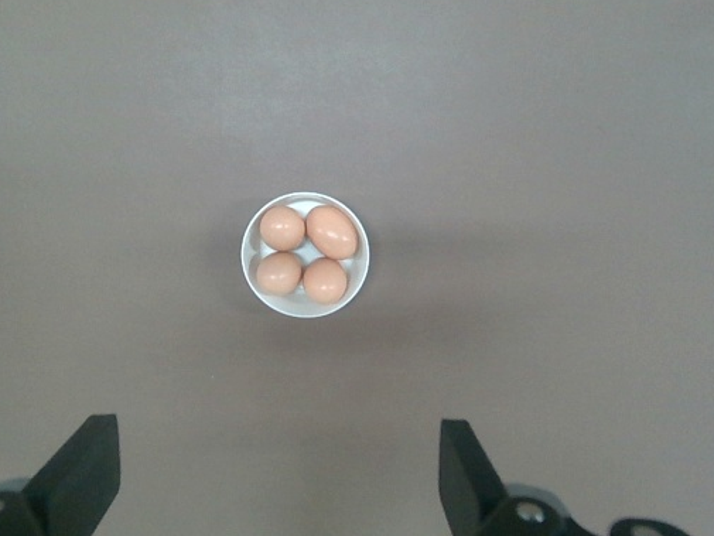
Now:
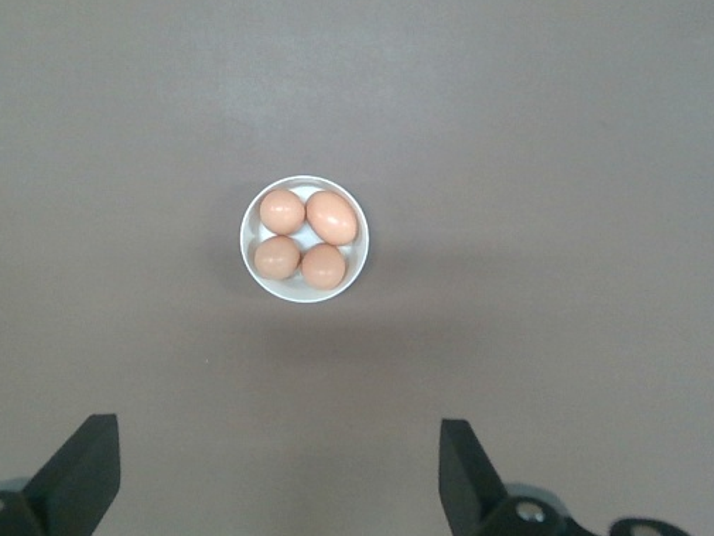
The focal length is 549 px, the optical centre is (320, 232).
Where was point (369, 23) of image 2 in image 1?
[363, 36]
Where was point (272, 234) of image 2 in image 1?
[273, 250]
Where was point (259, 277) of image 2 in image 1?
[261, 294]
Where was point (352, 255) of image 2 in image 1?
[353, 269]
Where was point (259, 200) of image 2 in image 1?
[259, 217]
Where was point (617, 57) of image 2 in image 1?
[611, 61]
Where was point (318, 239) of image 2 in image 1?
[319, 254]
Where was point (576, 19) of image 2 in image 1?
[569, 25]
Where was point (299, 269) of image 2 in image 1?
[300, 284]
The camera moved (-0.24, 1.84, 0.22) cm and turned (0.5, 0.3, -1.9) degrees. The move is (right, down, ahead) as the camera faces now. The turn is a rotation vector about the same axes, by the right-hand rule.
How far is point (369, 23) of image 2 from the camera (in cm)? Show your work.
In image 1: (363, 36)
Lens distortion: small
With the camera's turn undone = (363, 36) rotated by (-0.5, -0.3, 1.9) degrees = (366, 43)
Shift in y = 43 − 23 = 20 px
Pixels from centre = 43 − 232 = -189 px
Depth = (focal length × move down − pixels from centre × move ahead) ÷ shift = (549 × 1.84 − (-189) × 0.22) ÷ 20 = (1010.16 − (-41.58)) ÷ 20 = 1051.74 ÷ 20 = 52.6 cm
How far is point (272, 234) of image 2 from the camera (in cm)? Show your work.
In image 1: (273, 250)
Lens distortion: small
With the camera's turn undone = (273, 250) rotated by (-0.5, -0.3, 1.9) degrees = (269, 253)
Shift in y = 253 − 234 = 19 px
Pixels from centre = 253 − 232 = 21 px
Depth = (focal length × move down − pixels from centre × move ahead) ÷ shift = (549 × 1.84 − 21 × 0.22) ÷ 19 = (1010.16 − 4.62) ÷ 19 = 1005.54 ÷ 19 = 52.9 cm
